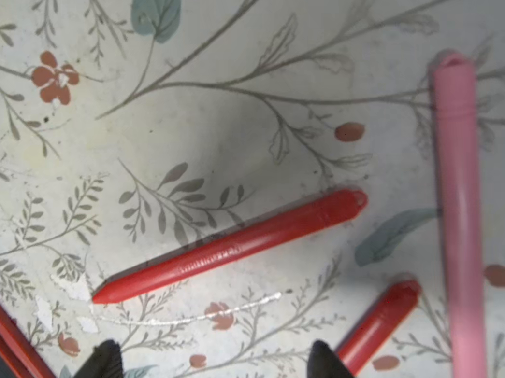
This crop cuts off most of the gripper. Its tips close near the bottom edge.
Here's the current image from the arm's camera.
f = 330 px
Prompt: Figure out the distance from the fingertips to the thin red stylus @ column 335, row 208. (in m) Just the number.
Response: 0.055

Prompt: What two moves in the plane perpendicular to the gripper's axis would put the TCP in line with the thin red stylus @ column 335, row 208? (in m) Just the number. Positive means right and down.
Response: (0.036, -0.033)

